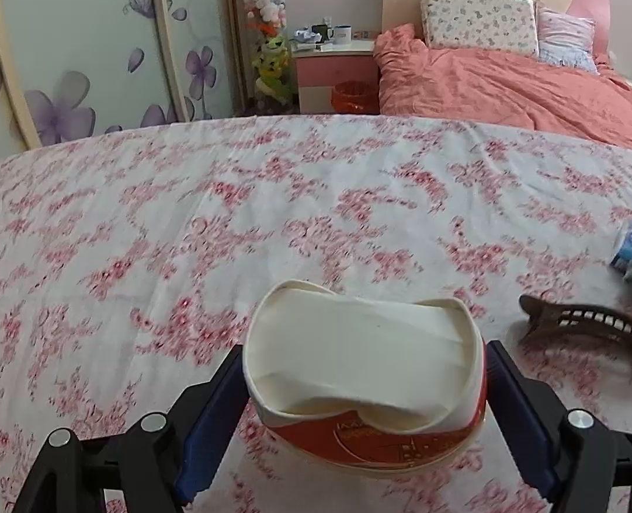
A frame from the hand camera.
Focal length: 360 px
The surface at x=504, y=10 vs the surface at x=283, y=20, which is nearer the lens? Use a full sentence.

Weighing the surface at x=504, y=10 against the surface at x=283, y=20 for camera distance, the nearer is the surface at x=504, y=10.

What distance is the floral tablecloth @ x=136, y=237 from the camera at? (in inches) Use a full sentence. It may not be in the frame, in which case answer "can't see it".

Relative to the camera, the floral tablecloth @ x=136, y=237 sits at a depth of 10 inches.

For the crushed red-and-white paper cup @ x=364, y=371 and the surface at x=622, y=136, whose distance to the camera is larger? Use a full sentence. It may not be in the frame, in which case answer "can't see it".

For the crushed red-and-white paper cup @ x=364, y=371 versus the surface at x=622, y=136, the deeper object is the surface at x=622, y=136.

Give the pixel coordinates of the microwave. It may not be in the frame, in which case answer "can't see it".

can't see it

